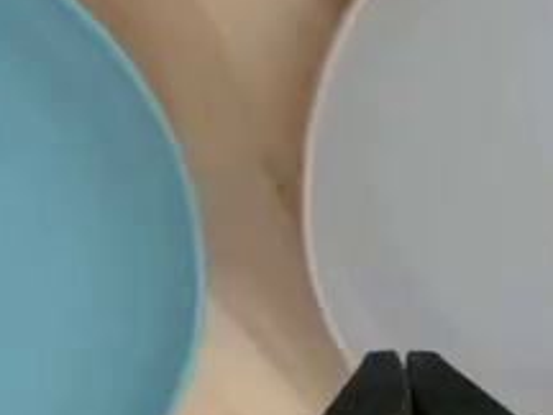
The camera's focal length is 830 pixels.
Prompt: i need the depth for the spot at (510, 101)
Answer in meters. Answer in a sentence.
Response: The spot at (510, 101) lies at roughly 0.245 meters from the camera.

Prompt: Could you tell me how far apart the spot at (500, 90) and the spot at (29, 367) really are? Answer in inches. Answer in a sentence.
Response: The segment joining the spot at (500, 90) and the spot at (29, 367) has a length of 6.1 inches.

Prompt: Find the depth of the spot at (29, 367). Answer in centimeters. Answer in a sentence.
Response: Relative to the camera, the spot at (29, 367) sits at a depth of 23.4 centimeters.

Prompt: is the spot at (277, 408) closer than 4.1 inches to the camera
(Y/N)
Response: N

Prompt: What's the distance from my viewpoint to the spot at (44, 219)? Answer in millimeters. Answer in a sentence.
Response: The spot at (44, 219) lies at roughly 224 millimeters from the camera.

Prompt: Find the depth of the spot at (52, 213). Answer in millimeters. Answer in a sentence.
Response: Along the camera's viewing axis, the spot at (52, 213) is 224 millimeters out.

